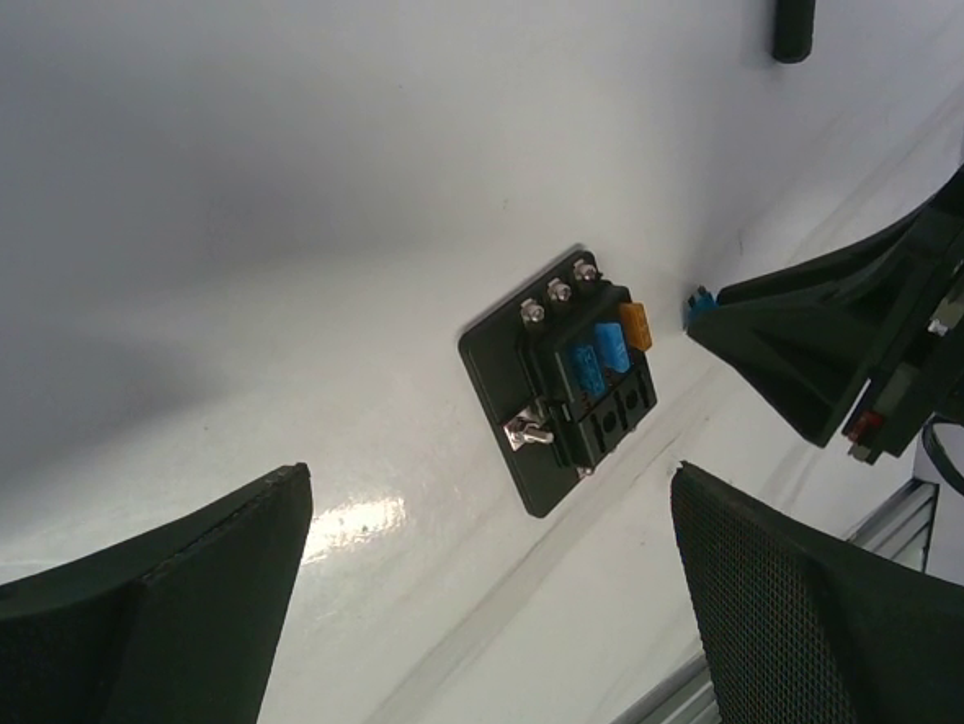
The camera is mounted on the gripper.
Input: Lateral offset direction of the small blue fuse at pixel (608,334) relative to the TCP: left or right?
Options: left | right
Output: right
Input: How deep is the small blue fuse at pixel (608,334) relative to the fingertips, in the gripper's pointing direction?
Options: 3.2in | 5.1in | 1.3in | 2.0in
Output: 3.2in
